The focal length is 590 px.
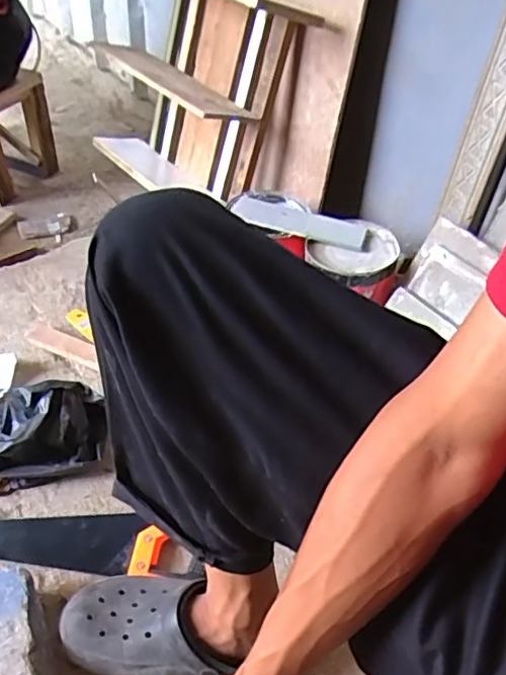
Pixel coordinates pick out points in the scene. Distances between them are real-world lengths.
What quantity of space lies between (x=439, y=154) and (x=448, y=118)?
5.8 centimetres

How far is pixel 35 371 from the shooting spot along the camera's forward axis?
973 mm

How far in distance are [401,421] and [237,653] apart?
38.0 centimetres

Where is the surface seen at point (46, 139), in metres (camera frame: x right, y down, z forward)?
(-0.505, -0.467, 1.516)

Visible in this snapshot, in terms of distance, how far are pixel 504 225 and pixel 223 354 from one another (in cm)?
70.3

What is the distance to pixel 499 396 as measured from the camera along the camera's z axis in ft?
0.991

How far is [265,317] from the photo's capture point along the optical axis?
1.275 feet

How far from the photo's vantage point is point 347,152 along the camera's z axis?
1.184 metres

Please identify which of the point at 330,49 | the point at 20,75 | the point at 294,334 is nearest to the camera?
the point at 294,334

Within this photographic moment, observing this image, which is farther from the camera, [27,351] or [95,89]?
[95,89]

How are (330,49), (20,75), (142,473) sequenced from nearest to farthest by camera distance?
(142,473) < (330,49) < (20,75)

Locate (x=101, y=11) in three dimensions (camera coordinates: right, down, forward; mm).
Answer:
(-521, -1089, 2203)

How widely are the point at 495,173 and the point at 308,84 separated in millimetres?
388

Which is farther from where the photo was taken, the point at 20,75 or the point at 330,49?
the point at 20,75

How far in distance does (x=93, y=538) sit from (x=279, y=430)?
0.442 m

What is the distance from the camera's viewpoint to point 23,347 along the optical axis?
39.67 inches

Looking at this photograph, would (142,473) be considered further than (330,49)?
No

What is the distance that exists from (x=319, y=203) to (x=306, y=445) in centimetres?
87.8

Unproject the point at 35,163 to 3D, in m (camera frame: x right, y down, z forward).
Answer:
(-0.523, -0.404, 1.488)

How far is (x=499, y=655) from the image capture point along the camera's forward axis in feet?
1.117

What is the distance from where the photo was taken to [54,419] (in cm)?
79.3

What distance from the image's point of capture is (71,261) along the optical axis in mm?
1178

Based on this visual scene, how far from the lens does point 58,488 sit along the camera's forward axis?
0.804m
